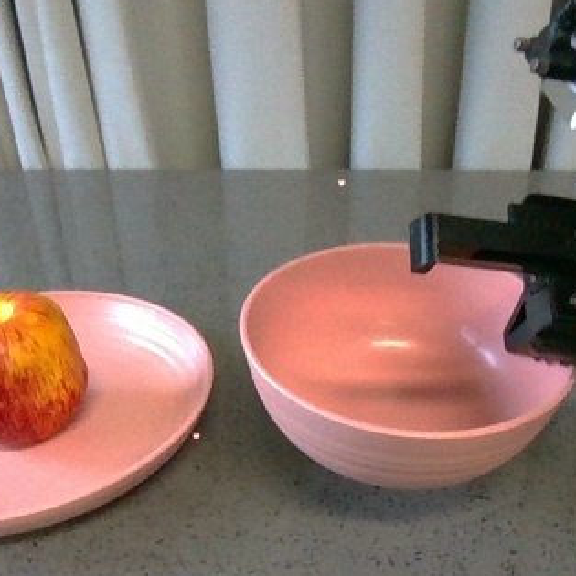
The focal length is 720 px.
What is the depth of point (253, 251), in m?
0.55
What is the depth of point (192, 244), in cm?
56.2
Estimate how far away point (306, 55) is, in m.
0.66
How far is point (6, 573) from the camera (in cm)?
28.8
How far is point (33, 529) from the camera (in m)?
0.30
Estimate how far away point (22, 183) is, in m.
0.70
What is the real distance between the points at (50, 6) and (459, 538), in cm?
56.9
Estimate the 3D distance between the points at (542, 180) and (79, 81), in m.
0.44
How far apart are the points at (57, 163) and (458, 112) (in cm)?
39.4
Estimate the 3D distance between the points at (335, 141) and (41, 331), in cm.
48.1
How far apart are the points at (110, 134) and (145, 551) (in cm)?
50.1
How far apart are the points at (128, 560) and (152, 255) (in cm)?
31.6
